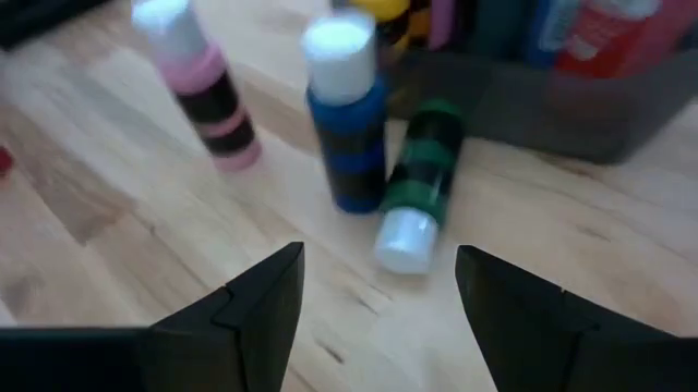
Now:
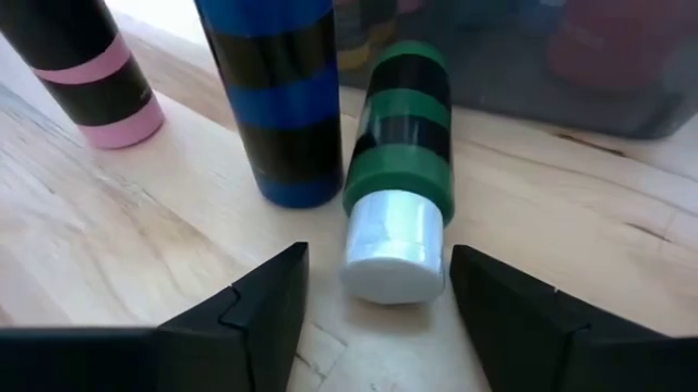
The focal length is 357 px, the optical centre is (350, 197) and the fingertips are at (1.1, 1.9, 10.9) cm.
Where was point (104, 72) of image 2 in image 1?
[231, 128]
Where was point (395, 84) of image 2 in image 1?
[422, 134]
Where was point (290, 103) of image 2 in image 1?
[356, 161]
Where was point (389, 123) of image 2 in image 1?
[414, 165]
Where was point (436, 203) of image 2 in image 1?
[434, 216]
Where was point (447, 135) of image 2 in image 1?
[451, 171]
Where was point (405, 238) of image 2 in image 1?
[409, 237]
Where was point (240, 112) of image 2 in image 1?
[328, 163]
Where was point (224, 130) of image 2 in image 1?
[302, 154]
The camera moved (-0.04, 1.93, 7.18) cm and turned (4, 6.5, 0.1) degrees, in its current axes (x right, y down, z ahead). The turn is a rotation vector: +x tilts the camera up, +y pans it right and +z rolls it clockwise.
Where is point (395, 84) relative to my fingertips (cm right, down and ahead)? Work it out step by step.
In image 1: (422, 134)
Lens distortion: small
Corrected for the turn = (422, 134) rotated by (-4, -6.5, -0.1) degrees = (380, 160)
Disparity in y = 160 - 84 = 76 px
Pixels from centre = 160 - 197 = -37 px
Depth = (focal length × move down - pixels from centre × move ahead) / disparity = (357 × 1.93 - (-37) × 7.18) / 76 = (689.01 - (-265.66)) / 76 = 954.67 / 76 = 12.6 cm
Right of the camera = (x - centre x) × depth / focal length = (395 - 350) × 12.6 / 357 = 1.6 cm
Down from the camera = (y - centre y) × depth / focal length = (84 - 197) × 12.6 / 357 = -4.0 cm
Offset = (right, down, depth) - fingertips = (1.6, -4.0, 12.6) - (1.1, 1.9, 10.9) = (0.5, -5.9, 1.7) cm
Would the fingertips close on that exact spot? no
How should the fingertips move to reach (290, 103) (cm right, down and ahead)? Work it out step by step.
In image 1: (356, 161)
Lens distortion: small
Corrected for the turn = (356, 161) rotated by (-4, -6.5, -0.1) degrees = (315, 186)
Disparity in y = 186 - 103 = 83 px
Pixels from centre = 186 - 197 = -11 px
Depth = (focal length × move down - pixels from centre × move ahead) / disparity = (357 × 1.93 - (-11) × 7.18) / 83 = (689.01 - (-78.98)) / 83 = 767.99 / 83 = 9.3 cm
Right of the camera = (x - centre x) × depth / focal length = (290 - 350) × 9.3 / 357 = -1.6 cm
Down from the camera = (y - centre y) × depth / focal length = (103 - 197) × 9.3 / 357 = -2.4 cm
Offset = (right, down, depth) - fingertips = (-1.6, -2.4, 9.3) - (1.1, 1.9, 10.9) = (-2.7, -4.3, -1.6) cm
Would the fingertips close on that exact spot? no
